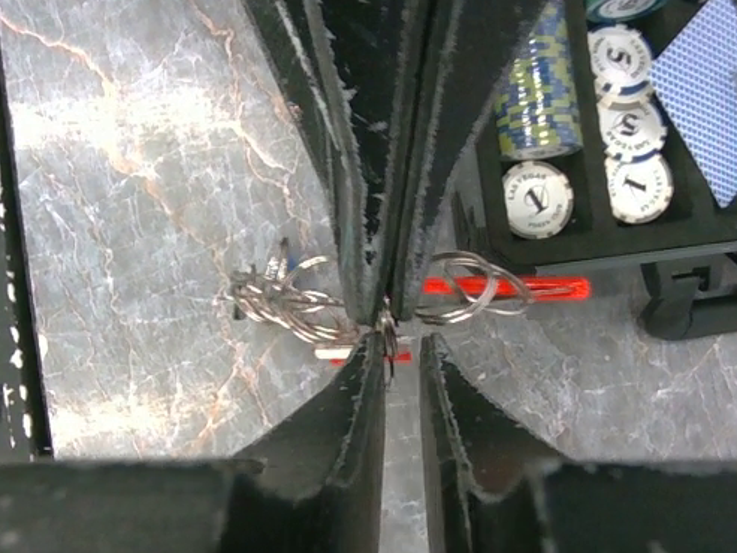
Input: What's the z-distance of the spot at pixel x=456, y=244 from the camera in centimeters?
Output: 33.6 cm
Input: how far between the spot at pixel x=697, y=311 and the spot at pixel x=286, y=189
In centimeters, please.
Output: 23.1 cm
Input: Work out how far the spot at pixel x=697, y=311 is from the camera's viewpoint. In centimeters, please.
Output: 33.9 cm
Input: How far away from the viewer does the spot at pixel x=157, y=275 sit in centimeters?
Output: 33.8 cm
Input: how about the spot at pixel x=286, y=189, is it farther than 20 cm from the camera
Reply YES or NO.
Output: YES
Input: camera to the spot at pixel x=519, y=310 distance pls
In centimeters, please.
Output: 32.1 cm
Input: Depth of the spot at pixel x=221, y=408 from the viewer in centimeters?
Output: 34.2 cm
